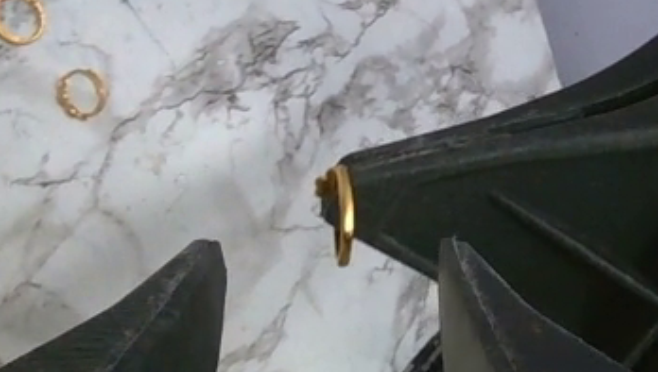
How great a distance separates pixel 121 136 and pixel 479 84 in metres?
0.305

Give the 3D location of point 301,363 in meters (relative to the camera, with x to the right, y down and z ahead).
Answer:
(-0.013, 0.089, 0.417)

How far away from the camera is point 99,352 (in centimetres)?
9.4

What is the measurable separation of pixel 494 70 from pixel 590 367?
52.5 cm

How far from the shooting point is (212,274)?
0.135m

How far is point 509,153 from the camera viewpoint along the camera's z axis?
0.175 meters

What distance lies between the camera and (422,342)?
49.7 cm

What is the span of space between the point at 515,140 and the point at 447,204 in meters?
0.021

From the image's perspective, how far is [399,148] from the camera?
185 mm

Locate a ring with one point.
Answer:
(345,223)

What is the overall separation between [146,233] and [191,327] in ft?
0.789

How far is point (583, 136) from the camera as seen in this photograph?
17.5cm

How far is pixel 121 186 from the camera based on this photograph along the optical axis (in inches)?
13.62

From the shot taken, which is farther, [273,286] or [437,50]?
[437,50]

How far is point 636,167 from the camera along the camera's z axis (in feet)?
0.591

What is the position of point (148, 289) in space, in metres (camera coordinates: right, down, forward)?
(-0.025, 0.015, 0.117)

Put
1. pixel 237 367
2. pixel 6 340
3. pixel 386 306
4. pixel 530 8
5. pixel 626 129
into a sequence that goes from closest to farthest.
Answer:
1. pixel 626 129
2. pixel 6 340
3. pixel 237 367
4. pixel 386 306
5. pixel 530 8

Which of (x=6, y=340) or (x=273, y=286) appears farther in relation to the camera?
(x=273, y=286)
